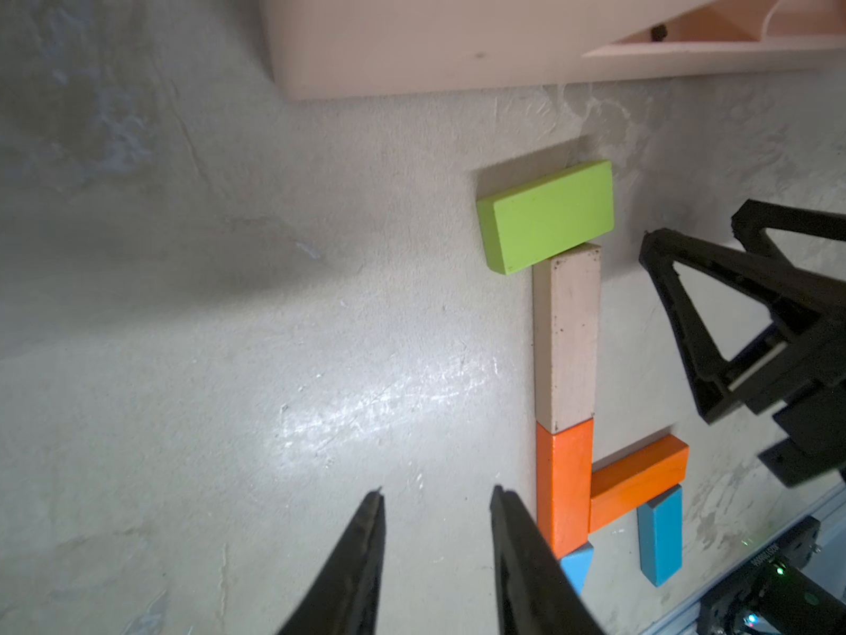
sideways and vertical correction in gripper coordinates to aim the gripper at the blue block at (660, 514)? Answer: right by 15.2cm, down by 14.9cm
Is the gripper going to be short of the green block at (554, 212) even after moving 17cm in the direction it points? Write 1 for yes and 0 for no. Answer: 0
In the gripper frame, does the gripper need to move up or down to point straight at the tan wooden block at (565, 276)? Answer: up
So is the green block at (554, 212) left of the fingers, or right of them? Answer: right
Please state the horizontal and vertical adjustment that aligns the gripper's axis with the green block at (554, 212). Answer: right by 4.3cm, up by 5.6cm
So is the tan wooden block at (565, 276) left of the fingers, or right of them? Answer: right
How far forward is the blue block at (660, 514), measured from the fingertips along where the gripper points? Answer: 10.2cm
